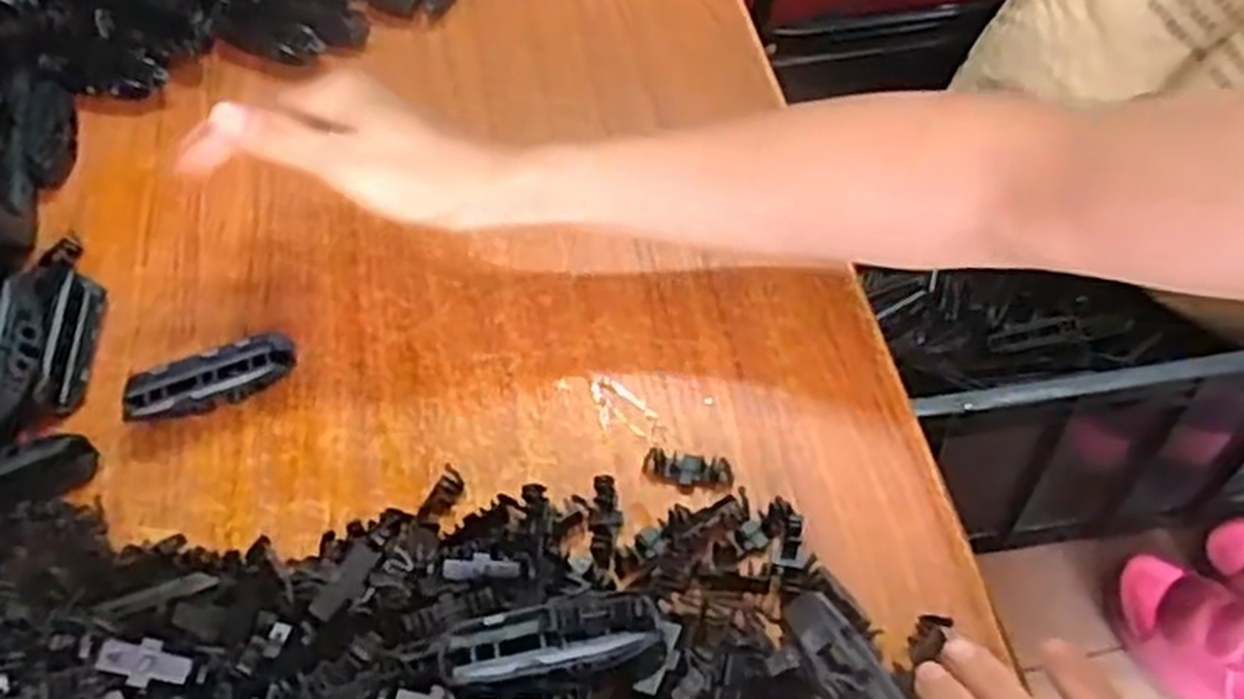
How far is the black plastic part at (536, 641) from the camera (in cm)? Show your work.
Endpoints: (439, 658), (658, 622)
True size ≈ 7.3 cm
Apparent size = √((658 - 439)² + (658 - 622)²) = 222 px
Focal length ≈ 1000 px
Distance from the camera = focal length × true size / apparent size = 1000 × 7.3 / 222 = 32.9 cm
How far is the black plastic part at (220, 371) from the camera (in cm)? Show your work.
Endpoints: (121, 409), (296, 352)
True size ≈ 7.9 cm
Apparent size = √((296 - 121)² + (409 - 352)²) = 184 px
Distance from the camera = focal length × true size / apparent size = 1000 × 7.9 / 184 = 42.9 cm
